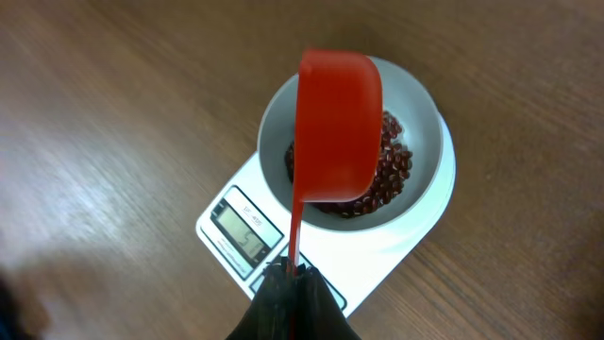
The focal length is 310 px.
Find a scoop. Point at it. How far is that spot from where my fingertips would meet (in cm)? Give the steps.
Where the fingertips would meet: pixel (298, 282), depth ≈ 9.5 cm
Scoop: pixel (338, 107), depth ≈ 9.7 cm
Forward = object depth − fingertip depth = 9.7 − 9.5 = 0.2 cm
Right of the fingertips ≈ 1.3 cm
Down from the fingertips ≈ -5.5 cm
Distance = √(forward² + right² + down²) = √(0.2² + 1.3² + (-5.5)²) = 5.7 cm
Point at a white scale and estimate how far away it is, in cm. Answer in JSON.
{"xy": [243, 220], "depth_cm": 27.7}
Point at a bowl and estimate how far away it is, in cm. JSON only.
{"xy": [410, 105], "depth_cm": 21.5}
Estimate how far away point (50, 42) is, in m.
0.42
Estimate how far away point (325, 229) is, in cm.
19.2
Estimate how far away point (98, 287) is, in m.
0.32
